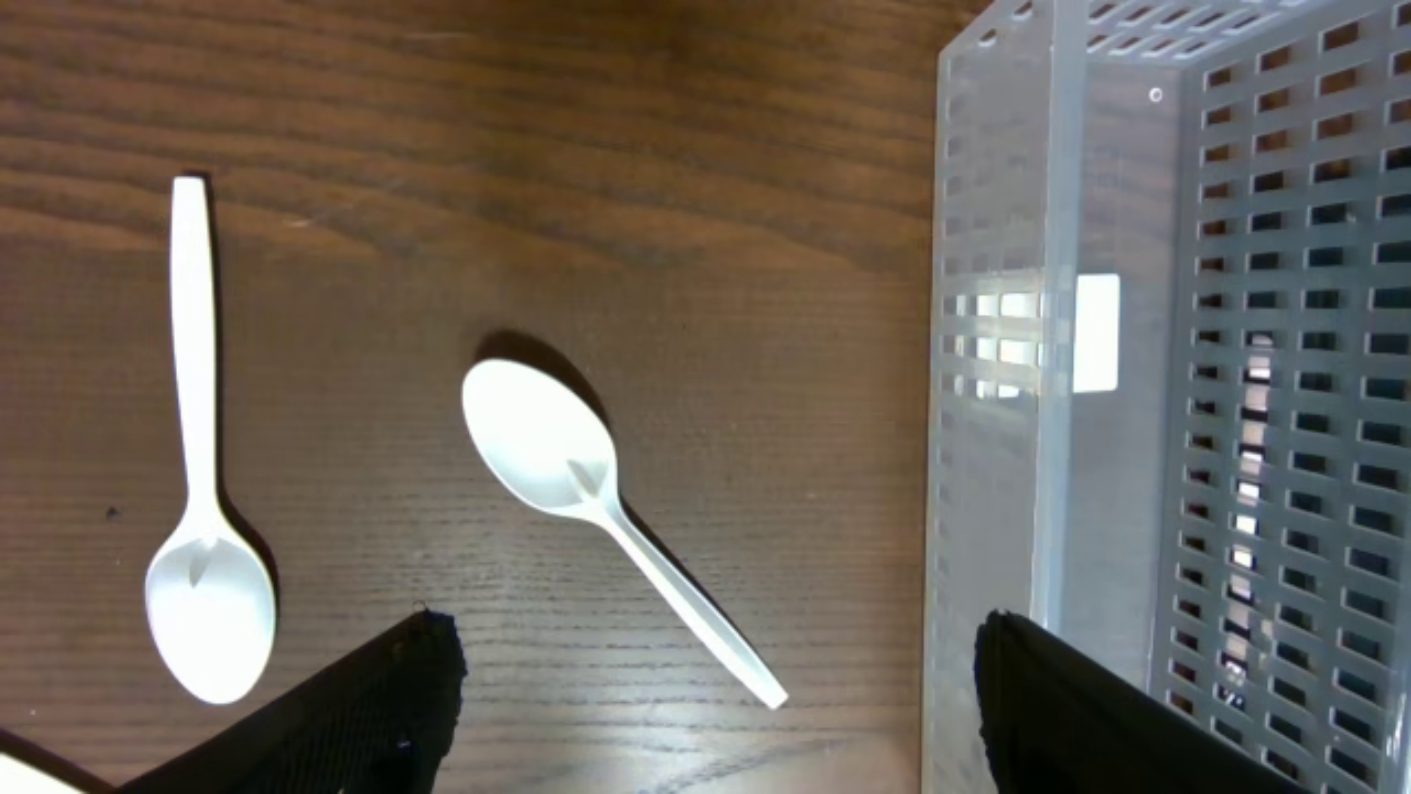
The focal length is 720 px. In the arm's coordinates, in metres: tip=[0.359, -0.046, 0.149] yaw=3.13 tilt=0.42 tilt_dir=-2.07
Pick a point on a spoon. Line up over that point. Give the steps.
Spoon: at (541, 437)
Spot straight below the gripper: (617, 456)
Offset right in the picture ≈ -0.025 m
Offset up in the picture ≈ 0.008 m
Picture right, in the arm's axes = (cos(yaw), sin(yaw)) = (cos(3.13), sin(3.13)) = (-1.000, 0.012)
Picture up, in the arm's axes = (-sin(yaw), cos(yaw)) = (-0.012, -1.000)
Move = offset right × picture right + offset up × picture up = -0.025 × (-1.000, 0.012) + 0.008 × (-0.012, -1.000) = (0.025, -0.008) m
Target = tip + move = (0.359, -0.046) + (0.025, -0.008) = (0.384, -0.054) m
Length of the move = √(0.025² + (-0.008)²) = 0.026 m
Lined up before moving (within 0.02 m)? 0.026 ≥ 0.02, so no
